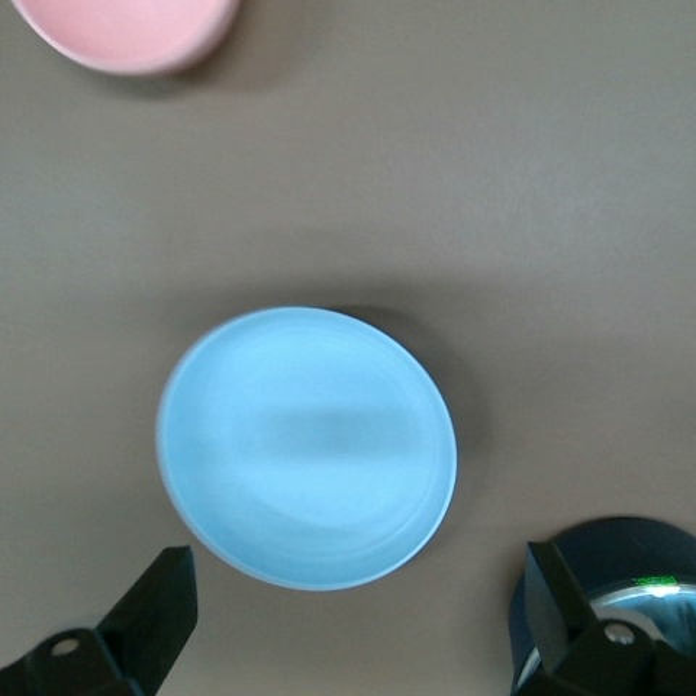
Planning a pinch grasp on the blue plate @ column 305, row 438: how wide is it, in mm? Approx. 201 millimeters
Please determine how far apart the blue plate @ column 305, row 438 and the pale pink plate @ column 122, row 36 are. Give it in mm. Approx. 279 millimeters
